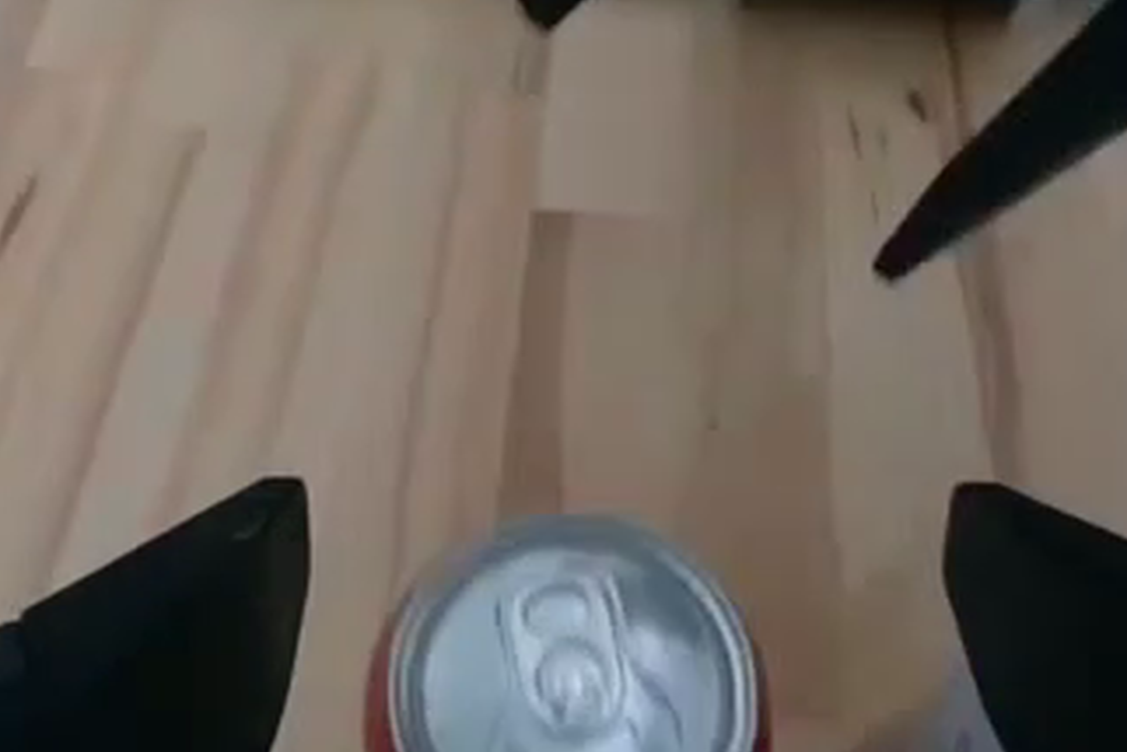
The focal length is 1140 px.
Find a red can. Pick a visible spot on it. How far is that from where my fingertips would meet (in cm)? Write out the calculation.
Where the fingertips would meet: pixel (642, 542), depth ~ 11.0 cm
Red can: pixel (565, 687), depth ~ 17.0 cm
Forward = object depth - fingertip depth = 17.0 - 11.0 = 6.0 cm
Right of the fingertips ~ -0.6 cm
Down from the fingertips ~ 3.2 cm
Total distance = sqrt(forward**2 + right**2 + down**2) = sqrt(6.0**2 + (-0.6)**2 + 3.2**2) = 6.8 cm
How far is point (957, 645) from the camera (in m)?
0.293
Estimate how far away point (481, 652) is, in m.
0.172
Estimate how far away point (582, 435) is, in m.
0.324
